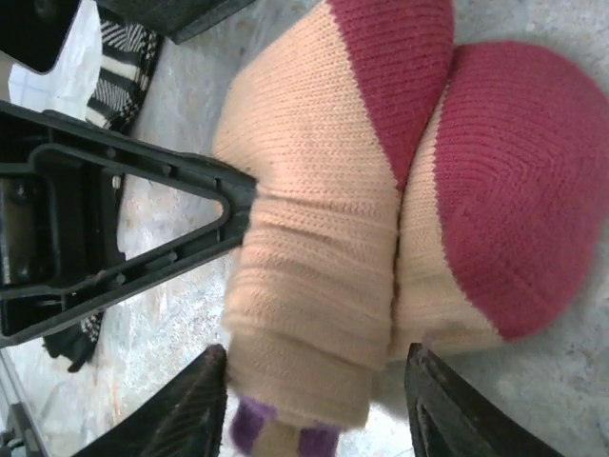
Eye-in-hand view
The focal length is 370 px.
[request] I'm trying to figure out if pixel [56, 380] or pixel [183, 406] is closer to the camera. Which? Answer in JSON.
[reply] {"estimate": "pixel [183, 406]"}
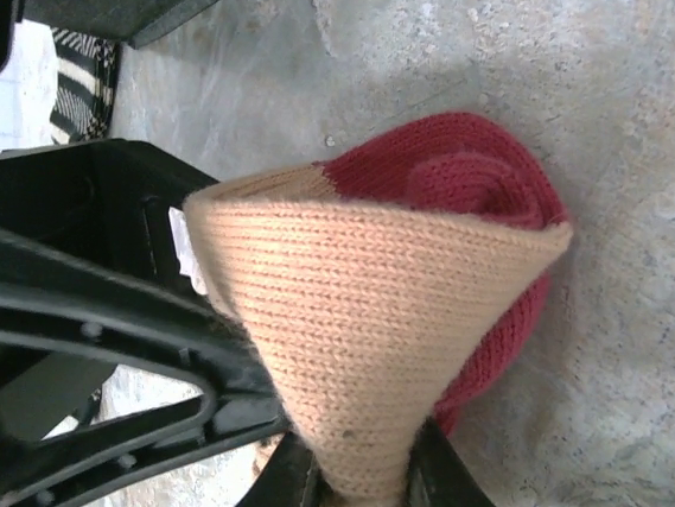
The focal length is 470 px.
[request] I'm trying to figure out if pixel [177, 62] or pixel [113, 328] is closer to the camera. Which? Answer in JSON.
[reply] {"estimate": "pixel [113, 328]"}
